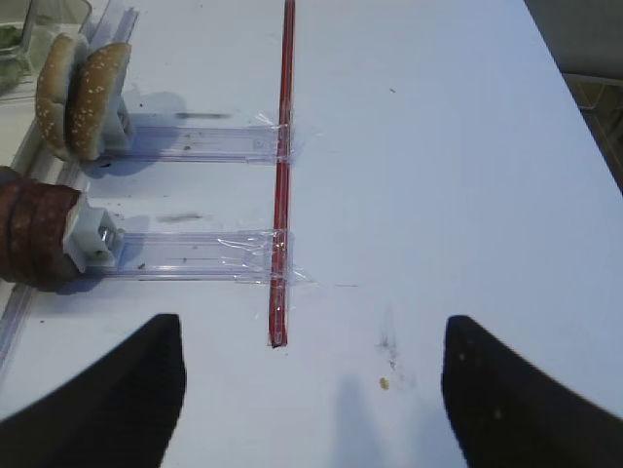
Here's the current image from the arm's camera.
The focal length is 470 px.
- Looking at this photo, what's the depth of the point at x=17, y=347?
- 291 mm
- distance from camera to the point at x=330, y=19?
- 512 mm
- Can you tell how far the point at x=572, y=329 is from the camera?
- 311 mm
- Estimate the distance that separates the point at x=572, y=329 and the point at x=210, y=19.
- 439 mm
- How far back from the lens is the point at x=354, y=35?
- 496 mm
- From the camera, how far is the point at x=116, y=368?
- 90 mm
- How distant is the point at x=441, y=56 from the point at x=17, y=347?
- 434 mm
